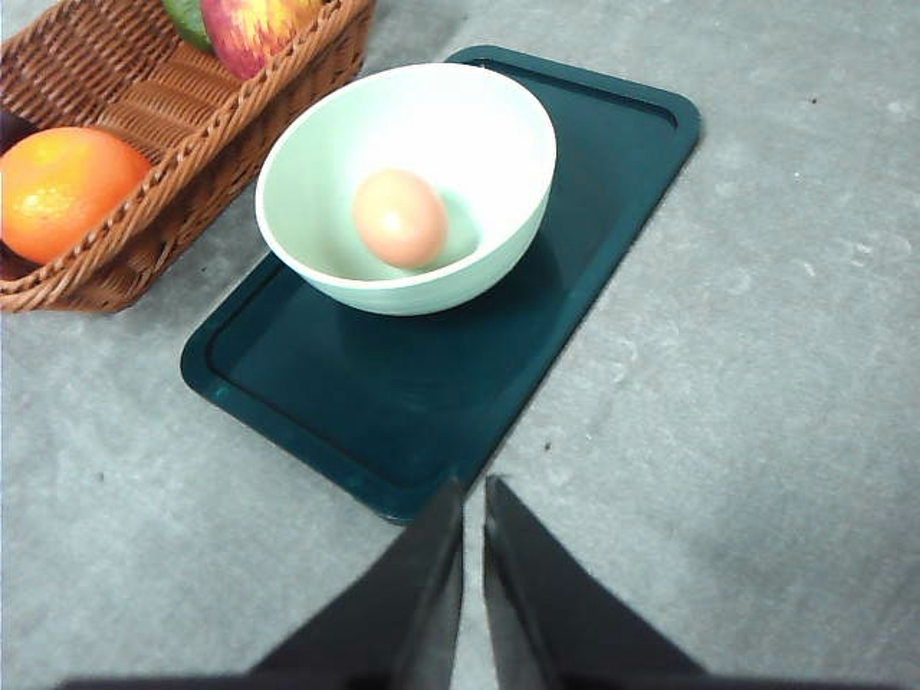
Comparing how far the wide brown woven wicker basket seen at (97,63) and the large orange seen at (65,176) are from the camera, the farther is the wide brown woven wicker basket.
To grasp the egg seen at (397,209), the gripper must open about 5 centimetres.
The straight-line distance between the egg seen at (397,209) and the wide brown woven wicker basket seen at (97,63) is 27 centimetres.
